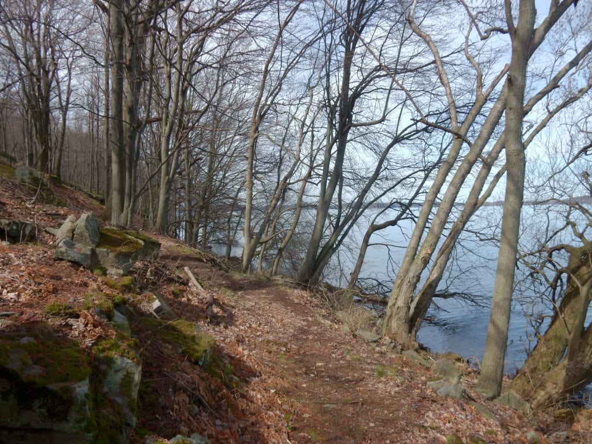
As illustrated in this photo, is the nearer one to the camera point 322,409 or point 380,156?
point 322,409

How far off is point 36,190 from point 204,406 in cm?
687

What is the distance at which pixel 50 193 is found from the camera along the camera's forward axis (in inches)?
335

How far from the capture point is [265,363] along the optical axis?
557 cm

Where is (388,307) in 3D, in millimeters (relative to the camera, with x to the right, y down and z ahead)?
(1964, 1829, 8461)

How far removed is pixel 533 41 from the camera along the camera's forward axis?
691cm

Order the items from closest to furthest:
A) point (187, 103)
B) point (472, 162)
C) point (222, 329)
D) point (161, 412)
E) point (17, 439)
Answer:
1. point (17, 439)
2. point (161, 412)
3. point (222, 329)
4. point (472, 162)
5. point (187, 103)

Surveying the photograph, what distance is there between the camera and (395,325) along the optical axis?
8.16 meters

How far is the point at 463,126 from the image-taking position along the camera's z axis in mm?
8523

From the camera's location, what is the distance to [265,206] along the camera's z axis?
74.4ft

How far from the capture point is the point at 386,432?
14.1 feet

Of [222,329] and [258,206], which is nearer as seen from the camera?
[222,329]

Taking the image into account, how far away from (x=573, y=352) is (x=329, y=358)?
175 inches

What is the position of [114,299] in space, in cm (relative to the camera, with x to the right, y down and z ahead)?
(-175, 75, 383)

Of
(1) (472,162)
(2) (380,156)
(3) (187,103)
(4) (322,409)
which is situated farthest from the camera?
(3) (187,103)

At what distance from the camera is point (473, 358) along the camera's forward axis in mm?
9164

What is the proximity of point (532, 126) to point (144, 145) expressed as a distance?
19.7 metres

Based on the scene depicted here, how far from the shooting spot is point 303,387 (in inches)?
205

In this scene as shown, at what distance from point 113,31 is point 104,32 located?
2000mm

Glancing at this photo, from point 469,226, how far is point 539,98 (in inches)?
204

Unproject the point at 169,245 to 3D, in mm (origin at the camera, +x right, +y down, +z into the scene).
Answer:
(-3804, 723, 11961)

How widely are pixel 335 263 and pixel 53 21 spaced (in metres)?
14.9

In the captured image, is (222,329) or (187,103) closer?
(222,329)
